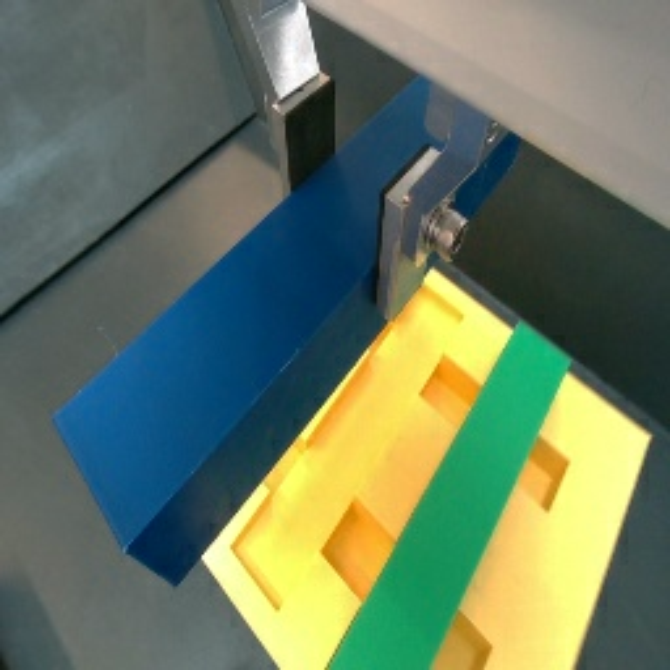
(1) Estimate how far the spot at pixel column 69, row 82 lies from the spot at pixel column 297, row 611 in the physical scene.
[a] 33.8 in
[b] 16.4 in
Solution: b
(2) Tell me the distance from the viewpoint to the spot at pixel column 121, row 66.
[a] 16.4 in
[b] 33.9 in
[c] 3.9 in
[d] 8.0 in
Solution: a
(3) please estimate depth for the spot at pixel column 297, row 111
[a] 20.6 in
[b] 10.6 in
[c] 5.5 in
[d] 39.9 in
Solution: c
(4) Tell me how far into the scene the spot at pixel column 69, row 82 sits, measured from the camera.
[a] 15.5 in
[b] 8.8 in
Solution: a
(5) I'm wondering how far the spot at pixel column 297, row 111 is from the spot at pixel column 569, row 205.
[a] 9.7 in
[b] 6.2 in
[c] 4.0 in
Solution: a
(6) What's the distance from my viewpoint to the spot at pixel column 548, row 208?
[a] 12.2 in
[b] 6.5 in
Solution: a
